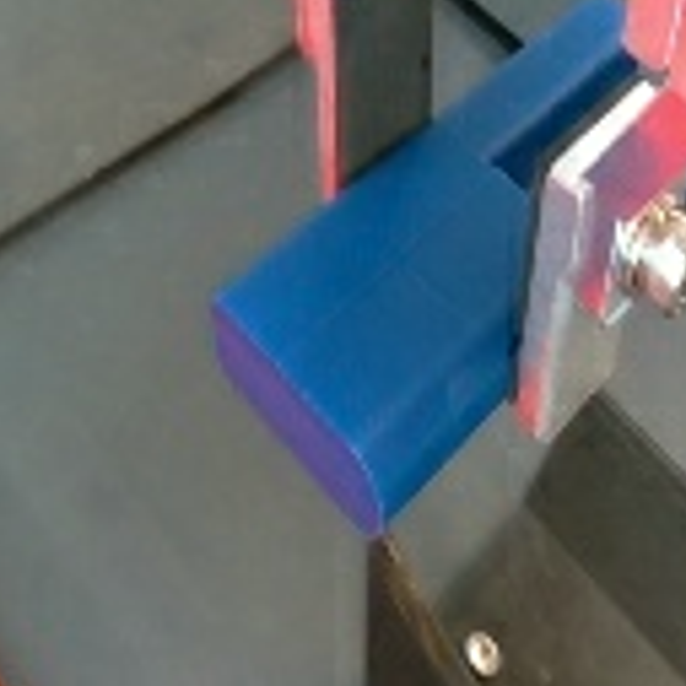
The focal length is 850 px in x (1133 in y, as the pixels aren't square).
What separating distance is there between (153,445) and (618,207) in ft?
0.781

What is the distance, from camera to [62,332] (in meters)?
0.343

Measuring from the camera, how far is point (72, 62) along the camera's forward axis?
1.214ft

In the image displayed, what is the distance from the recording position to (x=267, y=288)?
0.141m

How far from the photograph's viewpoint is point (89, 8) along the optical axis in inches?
14.66

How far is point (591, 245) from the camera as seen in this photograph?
11.1 cm

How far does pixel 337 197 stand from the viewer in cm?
15.2

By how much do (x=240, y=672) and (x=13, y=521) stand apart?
93 millimetres

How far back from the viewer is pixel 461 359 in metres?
0.132

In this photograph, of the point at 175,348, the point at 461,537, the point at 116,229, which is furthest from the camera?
the point at 116,229

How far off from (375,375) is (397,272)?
0.017 m

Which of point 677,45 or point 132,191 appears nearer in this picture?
point 677,45

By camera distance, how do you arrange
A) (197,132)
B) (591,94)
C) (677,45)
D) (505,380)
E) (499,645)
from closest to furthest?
(677,45), (505,380), (591,94), (499,645), (197,132)

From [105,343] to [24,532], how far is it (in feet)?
0.219

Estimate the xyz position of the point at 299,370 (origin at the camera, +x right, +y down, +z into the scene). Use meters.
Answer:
(-0.006, 0.003, 0.131)

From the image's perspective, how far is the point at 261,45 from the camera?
0.411 meters

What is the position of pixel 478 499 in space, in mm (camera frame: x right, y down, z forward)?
(49, 43, 304)

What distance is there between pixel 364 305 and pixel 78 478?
202 millimetres

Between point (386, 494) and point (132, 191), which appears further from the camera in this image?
point (132, 191)

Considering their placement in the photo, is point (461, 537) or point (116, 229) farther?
point (116, 229)

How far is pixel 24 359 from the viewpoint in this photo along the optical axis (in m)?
0.337

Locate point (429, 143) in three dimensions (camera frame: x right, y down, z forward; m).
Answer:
(0.016, -0.028, 0.160)

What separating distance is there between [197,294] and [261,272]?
0.215 meters
